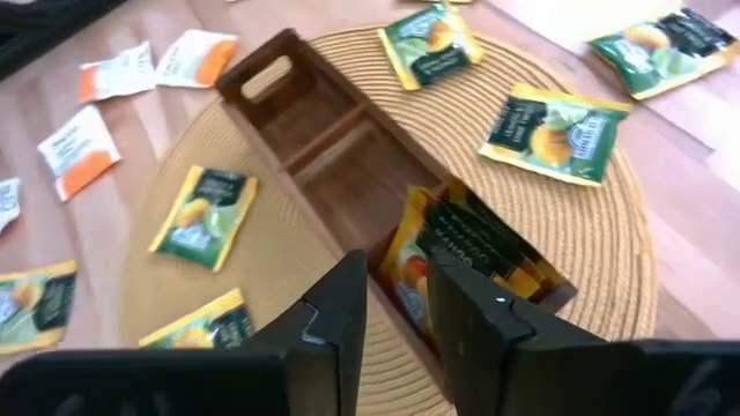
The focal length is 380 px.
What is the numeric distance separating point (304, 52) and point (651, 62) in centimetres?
24.1

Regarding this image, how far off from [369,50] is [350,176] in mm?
127

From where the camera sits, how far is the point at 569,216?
231 millimetres

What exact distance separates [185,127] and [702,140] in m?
0.388

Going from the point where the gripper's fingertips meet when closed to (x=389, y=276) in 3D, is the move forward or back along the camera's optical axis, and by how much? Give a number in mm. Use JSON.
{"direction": "forward", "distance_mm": 82}

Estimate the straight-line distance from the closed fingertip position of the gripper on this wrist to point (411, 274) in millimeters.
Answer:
74

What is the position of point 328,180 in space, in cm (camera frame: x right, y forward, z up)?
(-2.8, 26.9, 1.7)

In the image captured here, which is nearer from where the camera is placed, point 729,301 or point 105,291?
point 729,301

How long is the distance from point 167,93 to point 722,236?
1.453ft

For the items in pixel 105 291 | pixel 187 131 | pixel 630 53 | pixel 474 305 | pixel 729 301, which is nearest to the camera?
pixel 474 305

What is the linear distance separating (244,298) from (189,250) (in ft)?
0.199

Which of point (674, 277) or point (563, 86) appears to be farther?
point (563, 86)

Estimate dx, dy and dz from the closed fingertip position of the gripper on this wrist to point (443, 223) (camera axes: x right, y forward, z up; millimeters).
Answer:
(23, 61, 10)

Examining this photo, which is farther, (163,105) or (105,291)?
(163,105)

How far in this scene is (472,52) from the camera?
0.956 feet

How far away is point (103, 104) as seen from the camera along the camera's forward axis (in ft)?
1.243

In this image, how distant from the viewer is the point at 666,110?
0.245 metres

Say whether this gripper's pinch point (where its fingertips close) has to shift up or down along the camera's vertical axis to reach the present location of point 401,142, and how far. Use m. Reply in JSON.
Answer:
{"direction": "up", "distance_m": 0.056}

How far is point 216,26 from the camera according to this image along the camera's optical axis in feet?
1.270

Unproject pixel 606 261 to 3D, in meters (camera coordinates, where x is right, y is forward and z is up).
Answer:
(0.138, 0.216, -0.033)

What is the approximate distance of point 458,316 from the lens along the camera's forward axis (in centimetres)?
8.0

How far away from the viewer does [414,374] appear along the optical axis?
0.710ft

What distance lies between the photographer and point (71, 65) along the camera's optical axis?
0.421 m

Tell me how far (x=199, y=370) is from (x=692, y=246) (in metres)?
0.265

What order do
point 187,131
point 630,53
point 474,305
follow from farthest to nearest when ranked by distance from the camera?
point 187,131, point 630,53, point 474,305

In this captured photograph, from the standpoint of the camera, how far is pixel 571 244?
0.224m

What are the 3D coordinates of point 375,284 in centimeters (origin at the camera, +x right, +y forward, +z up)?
(0.4, 19.2, -4.1)
